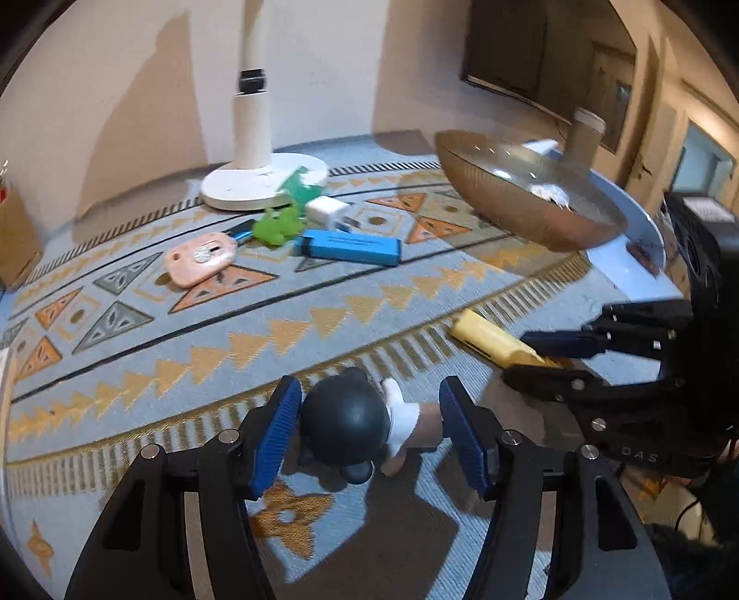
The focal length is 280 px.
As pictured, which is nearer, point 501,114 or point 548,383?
point 548,383

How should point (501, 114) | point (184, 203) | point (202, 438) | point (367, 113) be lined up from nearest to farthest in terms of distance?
point (202, 438) < point (184, 203) < point (367, 113) < point (501, 114)

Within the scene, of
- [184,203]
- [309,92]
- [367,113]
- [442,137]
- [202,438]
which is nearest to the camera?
[202,438]

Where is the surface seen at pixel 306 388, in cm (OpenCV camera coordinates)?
(-3.1, 4.2, 14.2)

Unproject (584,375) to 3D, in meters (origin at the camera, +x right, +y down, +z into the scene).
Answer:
(0.113, 0.035, 0.112)

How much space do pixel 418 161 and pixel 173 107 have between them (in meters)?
0.39

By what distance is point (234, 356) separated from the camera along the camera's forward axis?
5.90 inches

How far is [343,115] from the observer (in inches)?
14.78

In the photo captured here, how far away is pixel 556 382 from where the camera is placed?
0.398ft

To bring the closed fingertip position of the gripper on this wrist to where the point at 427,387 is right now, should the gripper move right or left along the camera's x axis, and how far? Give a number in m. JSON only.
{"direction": "right", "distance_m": 0.034}

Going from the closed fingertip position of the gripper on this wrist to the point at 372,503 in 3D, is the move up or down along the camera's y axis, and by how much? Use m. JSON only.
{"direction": "down", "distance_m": 0.052}

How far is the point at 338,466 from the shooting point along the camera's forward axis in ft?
0.32

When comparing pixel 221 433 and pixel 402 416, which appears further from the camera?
pixel 402 416

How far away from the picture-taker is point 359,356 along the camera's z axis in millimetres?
159

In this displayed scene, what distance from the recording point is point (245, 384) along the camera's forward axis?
139 mm

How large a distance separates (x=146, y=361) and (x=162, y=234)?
158 mm

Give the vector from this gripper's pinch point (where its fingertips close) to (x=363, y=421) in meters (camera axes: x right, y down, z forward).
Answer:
(-0.001, 0.006, -0.034)

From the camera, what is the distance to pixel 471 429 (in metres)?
0.08

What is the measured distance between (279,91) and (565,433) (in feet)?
1.60

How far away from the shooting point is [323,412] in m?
0.10

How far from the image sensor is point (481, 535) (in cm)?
9.3

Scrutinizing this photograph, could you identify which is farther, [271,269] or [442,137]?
[442,137]

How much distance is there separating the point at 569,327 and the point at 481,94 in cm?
53.1

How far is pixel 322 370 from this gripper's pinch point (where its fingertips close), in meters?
0.03

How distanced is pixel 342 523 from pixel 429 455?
0.05 metres

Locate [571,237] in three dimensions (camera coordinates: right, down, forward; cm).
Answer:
(19.5, -6.7, 21.3)

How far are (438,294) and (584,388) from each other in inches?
4.77
